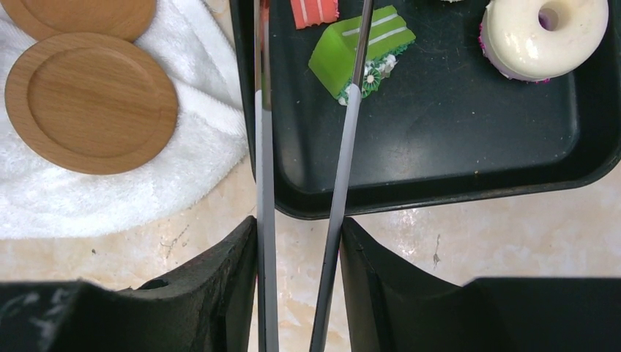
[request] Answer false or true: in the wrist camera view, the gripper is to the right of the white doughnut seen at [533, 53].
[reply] false
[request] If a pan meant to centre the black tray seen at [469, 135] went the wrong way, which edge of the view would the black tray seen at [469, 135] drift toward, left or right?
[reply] right
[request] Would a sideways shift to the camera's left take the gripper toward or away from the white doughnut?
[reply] away from
